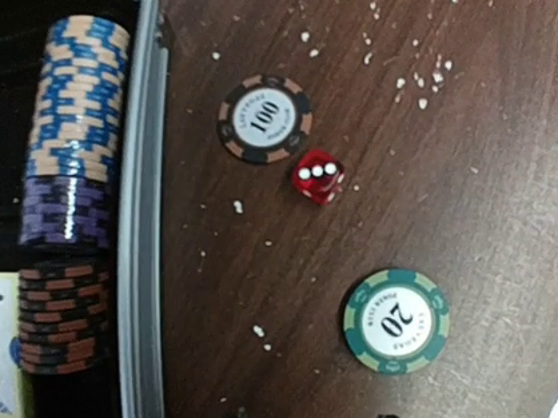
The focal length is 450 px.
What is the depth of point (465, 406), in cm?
15.7
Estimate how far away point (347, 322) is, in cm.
16.2
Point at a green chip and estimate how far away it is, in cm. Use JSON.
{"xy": [395, 310], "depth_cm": 16.0}
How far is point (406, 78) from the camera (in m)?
0.186
